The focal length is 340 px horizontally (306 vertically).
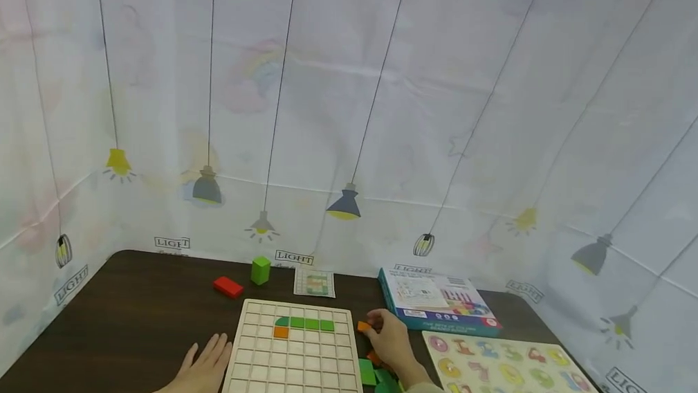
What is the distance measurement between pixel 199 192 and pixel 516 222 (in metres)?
0.694

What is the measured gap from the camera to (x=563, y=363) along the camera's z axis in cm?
71.6

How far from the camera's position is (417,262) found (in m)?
0.847

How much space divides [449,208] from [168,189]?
615 mm

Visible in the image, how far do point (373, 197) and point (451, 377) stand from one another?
387mm

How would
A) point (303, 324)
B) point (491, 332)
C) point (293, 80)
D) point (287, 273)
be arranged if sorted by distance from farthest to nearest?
point (287, 273)
point (491, 332)
point (303, 324)
point (293, 80)

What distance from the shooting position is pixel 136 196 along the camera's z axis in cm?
71.0

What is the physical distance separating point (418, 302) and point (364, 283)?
14.4 centimetres

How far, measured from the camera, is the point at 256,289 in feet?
2.443

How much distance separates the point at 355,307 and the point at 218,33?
0.647m

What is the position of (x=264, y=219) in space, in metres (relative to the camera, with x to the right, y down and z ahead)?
(-0.190, 0.058, 0.748)

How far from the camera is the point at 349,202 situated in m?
0.729

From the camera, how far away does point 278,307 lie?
2.293 feet

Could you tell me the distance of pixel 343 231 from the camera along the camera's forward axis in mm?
772

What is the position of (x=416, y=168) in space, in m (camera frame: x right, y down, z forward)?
(0.131, -0.062, 0.699)

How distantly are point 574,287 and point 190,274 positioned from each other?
33.18 inches

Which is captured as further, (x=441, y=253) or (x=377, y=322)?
(x=441, y=253)

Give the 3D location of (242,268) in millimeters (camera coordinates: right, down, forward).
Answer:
(-266, 199, 827)

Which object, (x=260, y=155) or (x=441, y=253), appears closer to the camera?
(x=260, y=155)

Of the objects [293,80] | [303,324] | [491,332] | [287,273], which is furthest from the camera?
[287,273]

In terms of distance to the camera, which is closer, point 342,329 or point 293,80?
point 293,80

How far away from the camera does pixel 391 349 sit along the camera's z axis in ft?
1.915

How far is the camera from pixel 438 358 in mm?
663
